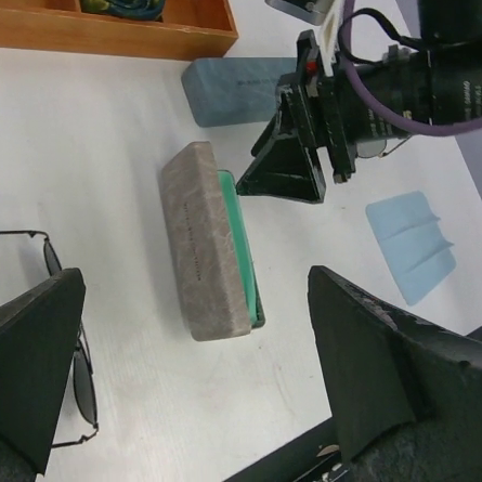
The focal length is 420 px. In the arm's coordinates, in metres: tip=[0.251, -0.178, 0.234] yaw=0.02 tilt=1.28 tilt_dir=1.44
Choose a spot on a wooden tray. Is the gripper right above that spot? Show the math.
Wooden tray: pixel (2, 4)
Going straight down, the gripper lands at: (73, 336)
Offset right in the image ≈ -0.091 m
Offset up in the image ≈ 0.252 m
Image right, in the arm's axes = (cos(yaw), sin(yaw)) = (cos(0.02), sin(0.02)) = (1.000, 0.020)
Image up, in the arm's axes = (-sin(yaw), cos(yaw)) = (-0.020, 1.000)
Move = offset right * image right + offset up * image up = -0.091 * (1.000, 0.020) + 0.252 * (-0.020, 1.000) = (-0.096, 0.250) m
New position = tip + move = (0.251, -0.178) + (-0.096, 0.250) = (0.155, 0.072) m
Length of the move = sqrt((-0.096)^2 + 0.250^2) = 0.268 m
Lined up (within 0.02 m)? 0.268 >= 0.02, so no
